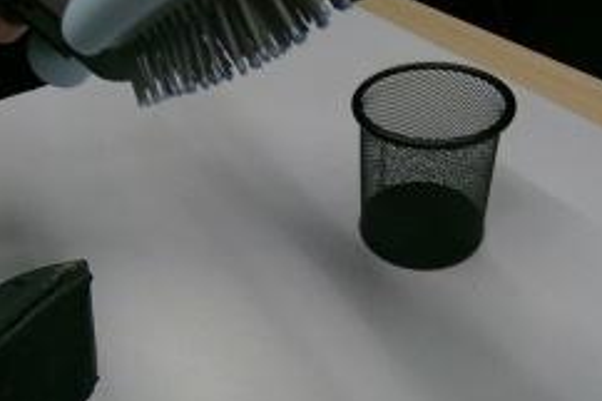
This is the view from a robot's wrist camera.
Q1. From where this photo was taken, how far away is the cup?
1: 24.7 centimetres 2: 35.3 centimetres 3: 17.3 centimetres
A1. 2: 35.3 centimetres

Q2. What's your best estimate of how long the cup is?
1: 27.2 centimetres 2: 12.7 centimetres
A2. 2: 12.7 centimetres

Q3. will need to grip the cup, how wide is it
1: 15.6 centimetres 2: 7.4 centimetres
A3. 2: 7.4 centimetres

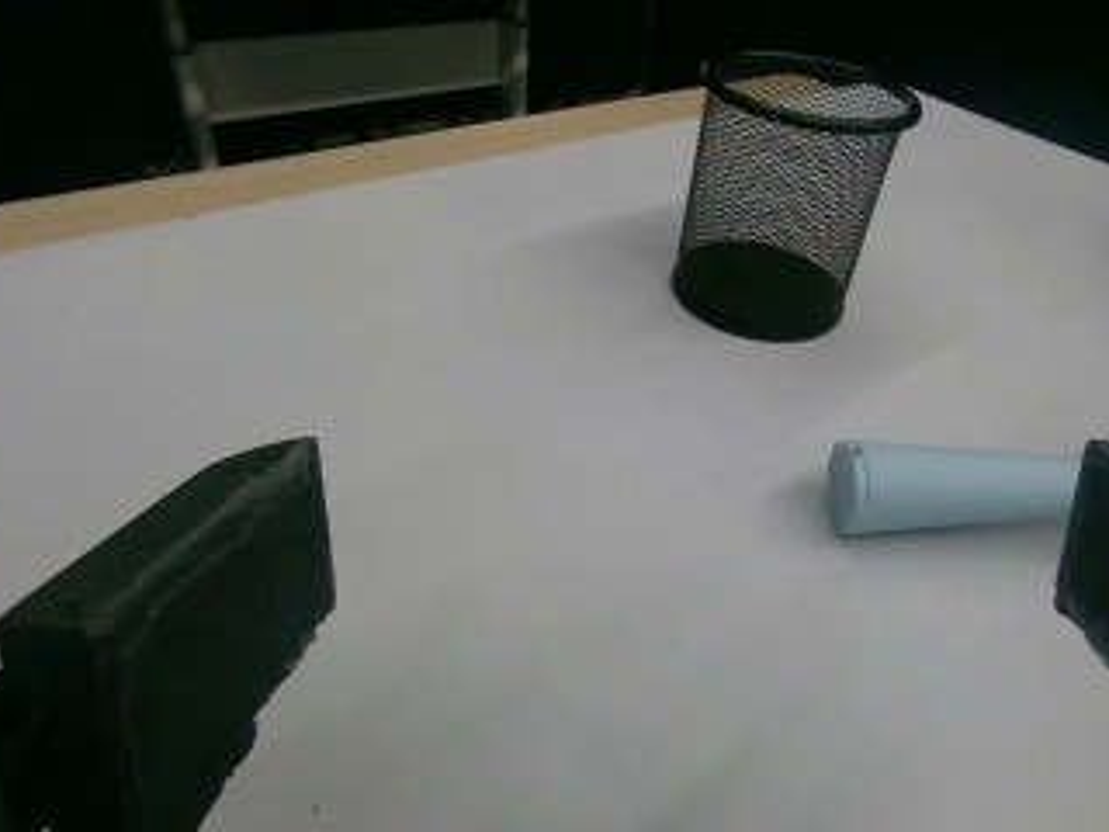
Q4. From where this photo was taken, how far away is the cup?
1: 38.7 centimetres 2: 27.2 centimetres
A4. 2: 27.2 centimetres

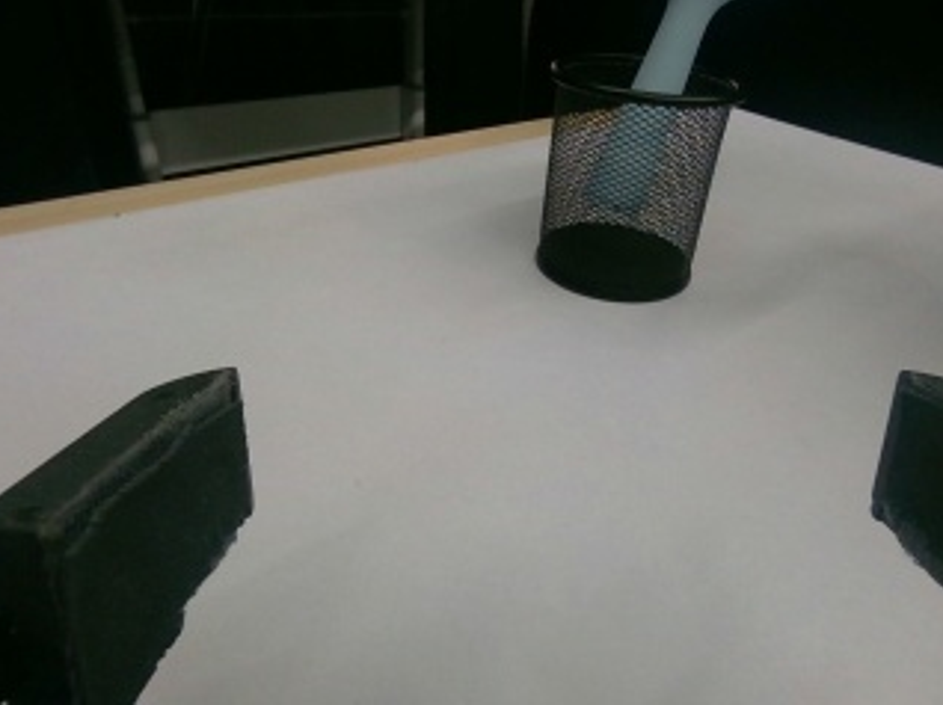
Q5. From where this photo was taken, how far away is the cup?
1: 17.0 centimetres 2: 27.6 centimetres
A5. 2: 27.6 centimetres

